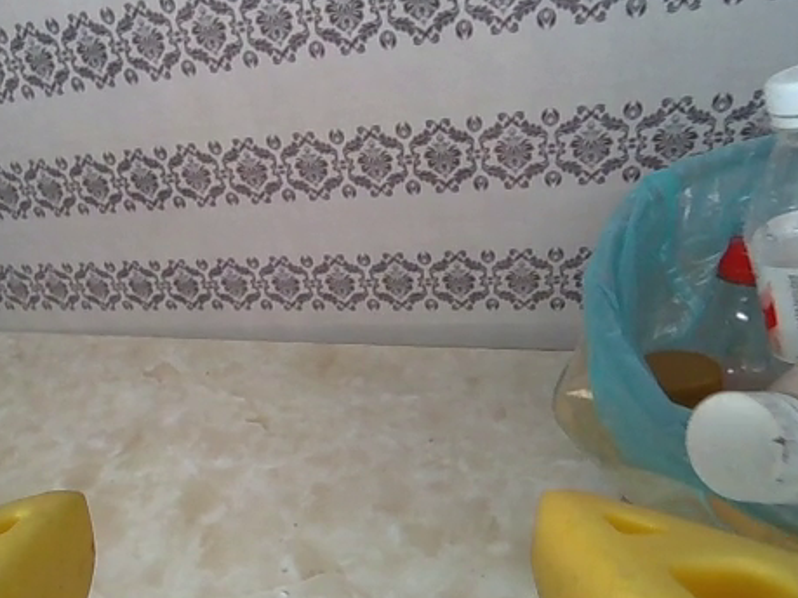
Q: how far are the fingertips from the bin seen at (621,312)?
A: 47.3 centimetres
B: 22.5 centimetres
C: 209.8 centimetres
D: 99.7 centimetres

B: 22.5 centimetres

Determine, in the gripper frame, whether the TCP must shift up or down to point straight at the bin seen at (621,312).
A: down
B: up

A: down

